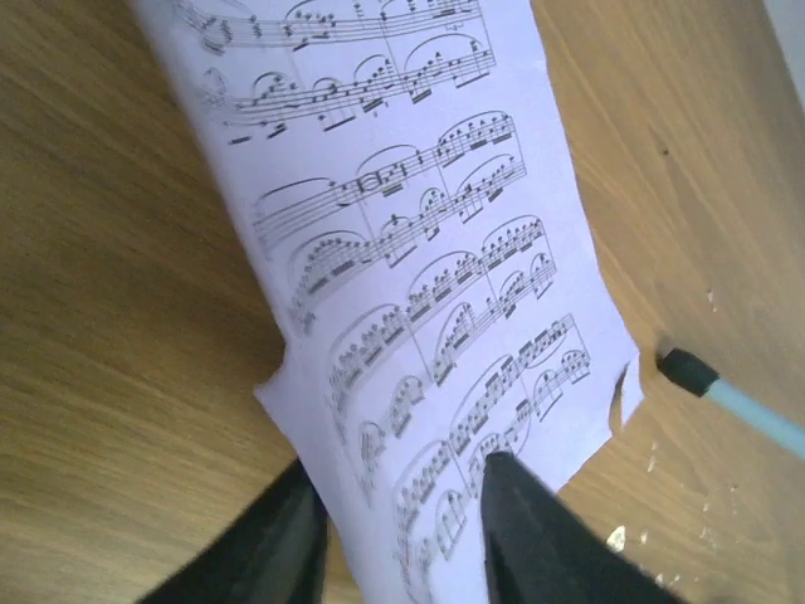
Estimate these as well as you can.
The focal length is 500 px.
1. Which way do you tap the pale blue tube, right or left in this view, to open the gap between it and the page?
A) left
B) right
B) right
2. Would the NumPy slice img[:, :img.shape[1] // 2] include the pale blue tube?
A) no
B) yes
A) no
